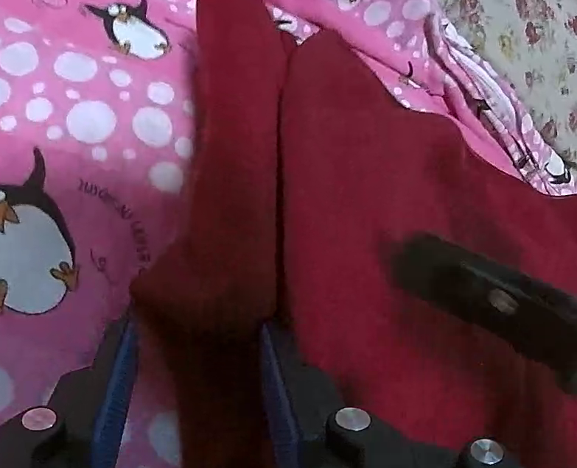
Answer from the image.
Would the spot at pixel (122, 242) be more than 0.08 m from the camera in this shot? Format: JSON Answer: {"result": true}
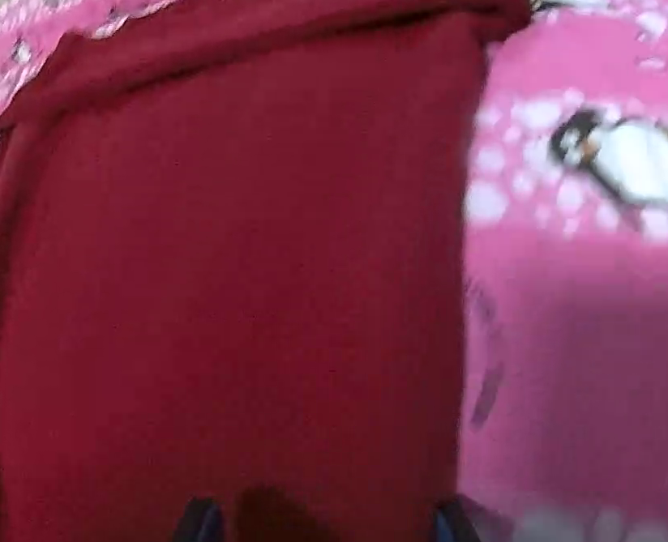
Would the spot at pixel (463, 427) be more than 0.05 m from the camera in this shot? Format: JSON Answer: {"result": true}
